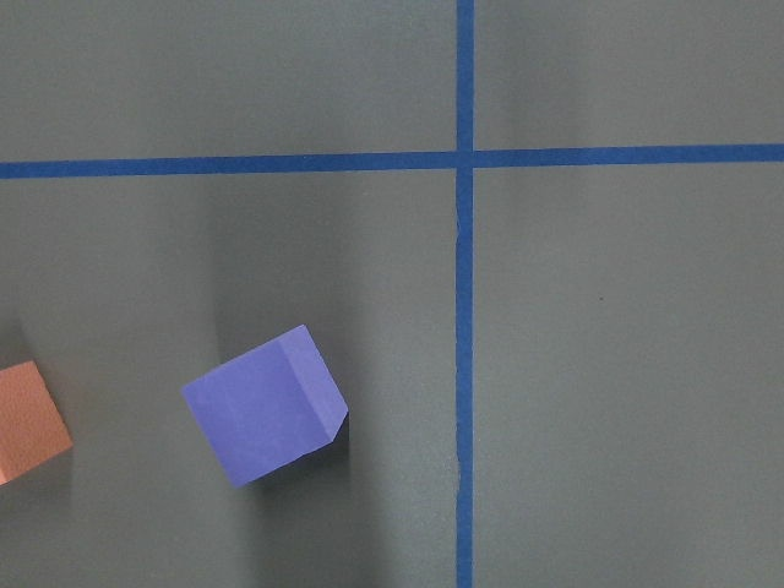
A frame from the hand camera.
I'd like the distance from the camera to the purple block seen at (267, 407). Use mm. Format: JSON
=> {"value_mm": 294}
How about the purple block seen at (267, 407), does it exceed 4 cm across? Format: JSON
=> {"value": true}
